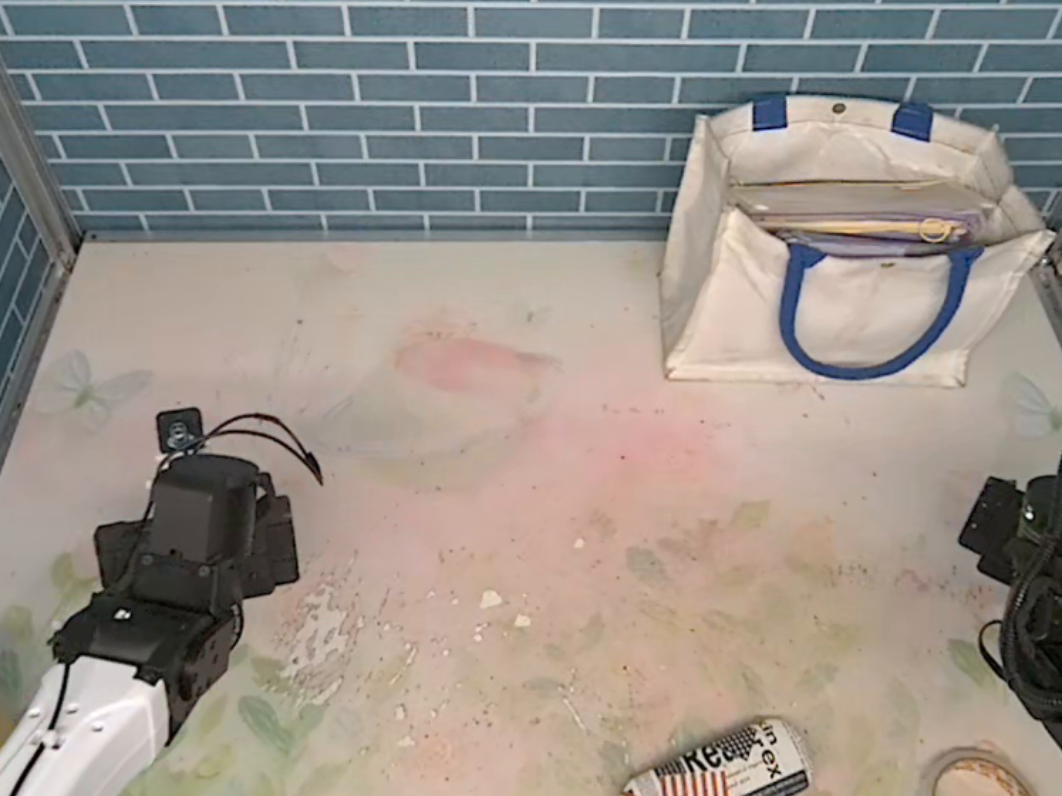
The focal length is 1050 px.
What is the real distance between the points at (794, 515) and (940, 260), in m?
0.274
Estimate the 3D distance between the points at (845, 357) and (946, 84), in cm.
32.5
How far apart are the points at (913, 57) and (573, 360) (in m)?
0.472
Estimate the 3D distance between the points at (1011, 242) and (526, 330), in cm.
49.6
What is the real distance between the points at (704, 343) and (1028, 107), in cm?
44.6
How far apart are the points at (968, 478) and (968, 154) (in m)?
0.319
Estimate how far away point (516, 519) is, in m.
0.997
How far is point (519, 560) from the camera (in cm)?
97.1
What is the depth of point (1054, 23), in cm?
105.6
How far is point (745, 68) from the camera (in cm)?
109.0
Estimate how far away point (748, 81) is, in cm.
110.1
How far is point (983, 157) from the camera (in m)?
1.023
